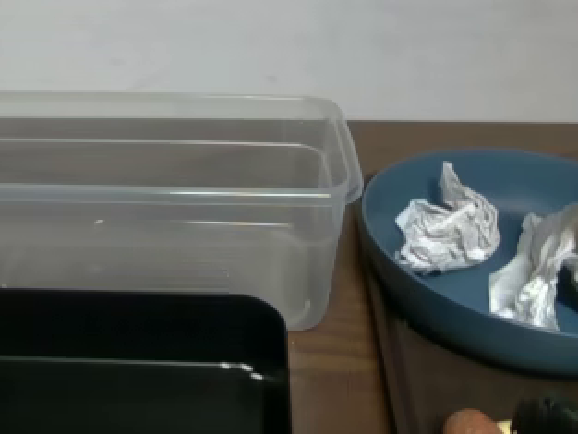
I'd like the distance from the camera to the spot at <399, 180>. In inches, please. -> ~16.9 in
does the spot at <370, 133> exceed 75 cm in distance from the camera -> no
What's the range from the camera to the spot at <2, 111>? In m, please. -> ~0.399 m
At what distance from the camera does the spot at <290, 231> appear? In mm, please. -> ~305 mm
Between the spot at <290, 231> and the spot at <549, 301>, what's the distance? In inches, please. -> ~6.0 in
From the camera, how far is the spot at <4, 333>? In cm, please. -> ~30.9 cm
